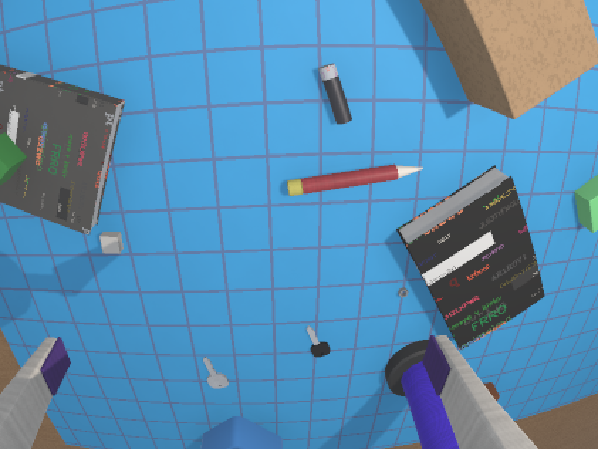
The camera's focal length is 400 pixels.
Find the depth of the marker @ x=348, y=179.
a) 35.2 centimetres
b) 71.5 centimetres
a
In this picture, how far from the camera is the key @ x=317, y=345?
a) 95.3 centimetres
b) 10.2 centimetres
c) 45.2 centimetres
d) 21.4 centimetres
c
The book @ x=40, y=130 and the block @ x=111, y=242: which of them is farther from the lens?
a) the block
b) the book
a
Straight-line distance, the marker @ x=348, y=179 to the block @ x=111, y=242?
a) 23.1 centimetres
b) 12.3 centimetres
a
